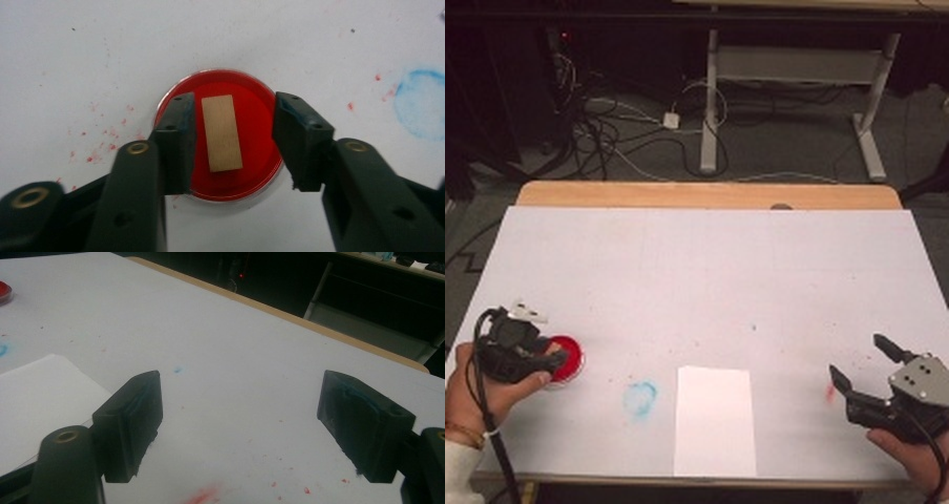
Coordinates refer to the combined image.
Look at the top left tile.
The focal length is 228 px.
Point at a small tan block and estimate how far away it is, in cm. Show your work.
Pixel: (221, 133)
Edge pixels: (217, 97), (226, 171)
Apparent size = sqrt((226 - 217)^2 + (171 - 97)^2) = 75 px
True size ≈ 3.4 cm
Depth = focal length * true size / apparent size = 228 * 3.4 / 75 = 10.3 cm
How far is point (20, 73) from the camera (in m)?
0.150
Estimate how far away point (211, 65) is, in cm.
15.2
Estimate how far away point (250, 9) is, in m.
0.162
